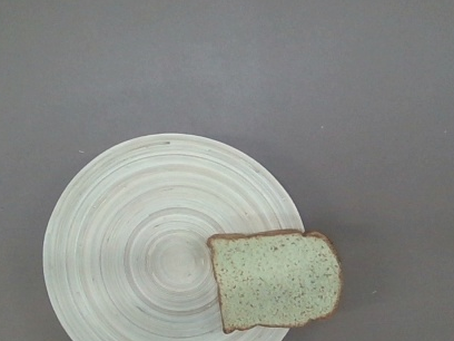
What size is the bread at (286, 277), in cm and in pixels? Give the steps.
Real size ≈ 13.8 cm
Edge pixels: (217, 284), (340, 273)
Size in pixels = sqrt((340 - 217)^2 + (284 - 273)^2) = 123 px
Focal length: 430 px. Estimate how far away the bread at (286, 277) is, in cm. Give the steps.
Depth = focal length * real size / size in pixels = 430 * 13.8 / 123 = 48.2 cm
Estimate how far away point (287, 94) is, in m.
0.49
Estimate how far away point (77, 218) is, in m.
0.48
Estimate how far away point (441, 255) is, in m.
0.52
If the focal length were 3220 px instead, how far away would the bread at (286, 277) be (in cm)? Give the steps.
Depth = focal length * real size / size in pixels = 3220 * 13.8 / 123 = 361.3 cm
